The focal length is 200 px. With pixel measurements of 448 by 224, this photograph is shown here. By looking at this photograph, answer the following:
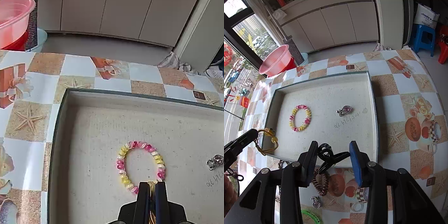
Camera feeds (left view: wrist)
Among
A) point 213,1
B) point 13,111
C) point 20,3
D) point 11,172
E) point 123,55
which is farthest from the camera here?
point 123,55

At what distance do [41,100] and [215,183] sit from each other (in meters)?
0.289

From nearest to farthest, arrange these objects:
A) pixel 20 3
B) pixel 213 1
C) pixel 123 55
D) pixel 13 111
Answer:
pixel 13 111, pixel 20 3, pixel 213 1, pixel 123 55

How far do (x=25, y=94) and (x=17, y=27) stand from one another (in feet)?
2.013

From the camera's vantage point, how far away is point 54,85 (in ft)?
1.043

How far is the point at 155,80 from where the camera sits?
14.26 inches

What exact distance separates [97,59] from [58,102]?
0.134 m

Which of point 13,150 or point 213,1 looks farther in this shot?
point 213,1

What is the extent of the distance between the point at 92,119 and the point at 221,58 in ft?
4.522

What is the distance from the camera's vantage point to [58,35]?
1.393 m

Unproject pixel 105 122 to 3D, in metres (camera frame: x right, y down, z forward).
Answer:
(-0.010, 0.015, 0.280)

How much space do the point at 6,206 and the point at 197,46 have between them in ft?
4.595

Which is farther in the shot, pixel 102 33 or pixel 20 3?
pixel 102 33

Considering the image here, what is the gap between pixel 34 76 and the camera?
12.64 inches

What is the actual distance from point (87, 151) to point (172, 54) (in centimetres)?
131.6

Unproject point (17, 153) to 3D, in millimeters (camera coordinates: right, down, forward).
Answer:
(-127, 49, 232)

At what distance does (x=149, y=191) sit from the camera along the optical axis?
0.105 m

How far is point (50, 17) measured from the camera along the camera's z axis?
48.99 inches

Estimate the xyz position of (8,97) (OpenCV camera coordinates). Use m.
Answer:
(-0.167, -0.028, 0.282)

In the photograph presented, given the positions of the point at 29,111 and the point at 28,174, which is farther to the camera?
the point at 29,111

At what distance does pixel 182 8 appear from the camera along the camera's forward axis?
1149mm

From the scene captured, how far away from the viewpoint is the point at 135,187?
22.0cm

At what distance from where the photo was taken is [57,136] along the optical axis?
22.7 cm
